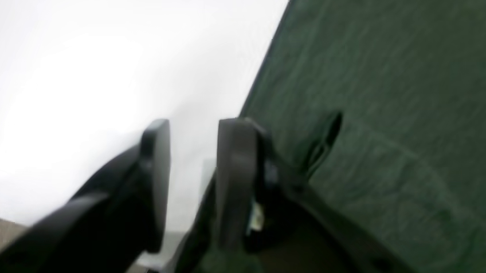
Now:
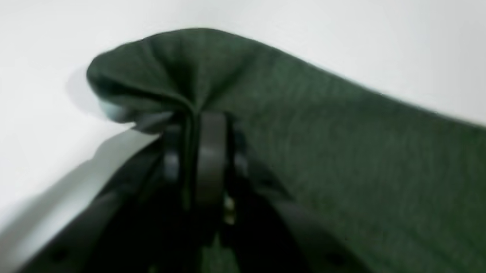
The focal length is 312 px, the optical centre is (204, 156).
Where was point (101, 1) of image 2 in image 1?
out of view
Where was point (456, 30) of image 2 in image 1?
out of view
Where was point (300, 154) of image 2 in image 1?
out of view
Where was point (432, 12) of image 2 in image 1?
out of view
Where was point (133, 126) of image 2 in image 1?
out of view
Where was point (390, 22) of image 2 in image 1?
out of view
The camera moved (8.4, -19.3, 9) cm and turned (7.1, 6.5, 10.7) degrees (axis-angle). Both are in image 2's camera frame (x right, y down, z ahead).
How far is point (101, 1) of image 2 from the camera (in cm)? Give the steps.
Match in image 1: out of view, so can't triangulate
Depth ≈ 12.0 cm
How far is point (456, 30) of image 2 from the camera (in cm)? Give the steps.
Match in image 1: out of view, so can't triangulate
Depth ≈ 19.7 cm
